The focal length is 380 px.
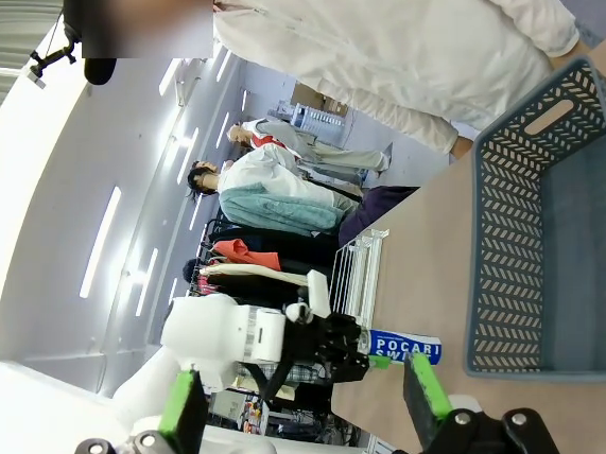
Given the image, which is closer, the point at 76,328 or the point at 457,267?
the point at 457,267

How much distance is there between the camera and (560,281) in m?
0.405

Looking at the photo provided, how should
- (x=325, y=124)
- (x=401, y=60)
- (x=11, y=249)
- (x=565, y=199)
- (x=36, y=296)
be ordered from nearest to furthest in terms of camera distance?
(x=565, y=199) < (x=401, y=60) < (x=11, y=249) < (x=36, y=296) < (x=325, y=124)

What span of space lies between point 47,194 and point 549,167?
295.5cm

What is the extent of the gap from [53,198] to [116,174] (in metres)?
0.887

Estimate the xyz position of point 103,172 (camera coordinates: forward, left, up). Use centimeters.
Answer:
(310.4, 178.6, 49.6)

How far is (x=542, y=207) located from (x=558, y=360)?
0.700ft

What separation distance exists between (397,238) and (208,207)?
4856 mm

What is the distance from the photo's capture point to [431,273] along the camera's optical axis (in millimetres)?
744

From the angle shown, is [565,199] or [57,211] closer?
[565,199]

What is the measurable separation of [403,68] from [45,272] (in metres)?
2.941

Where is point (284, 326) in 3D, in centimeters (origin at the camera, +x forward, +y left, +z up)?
(56.2, 2.7, -14.8)

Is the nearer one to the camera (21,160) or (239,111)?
(21,160)

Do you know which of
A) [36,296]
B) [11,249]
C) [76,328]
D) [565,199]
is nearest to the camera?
[565,199]

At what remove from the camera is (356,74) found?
2.094 ft

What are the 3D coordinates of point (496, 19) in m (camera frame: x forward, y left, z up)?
(0.498, -0.306, 0.335)

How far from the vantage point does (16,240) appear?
6.962 feet

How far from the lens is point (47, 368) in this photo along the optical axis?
100.99 inches

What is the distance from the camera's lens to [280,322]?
557 mm

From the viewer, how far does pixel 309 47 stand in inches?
23.94

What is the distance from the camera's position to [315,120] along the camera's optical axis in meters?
5.038

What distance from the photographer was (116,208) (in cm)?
343.3

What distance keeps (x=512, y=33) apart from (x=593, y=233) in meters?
0.357
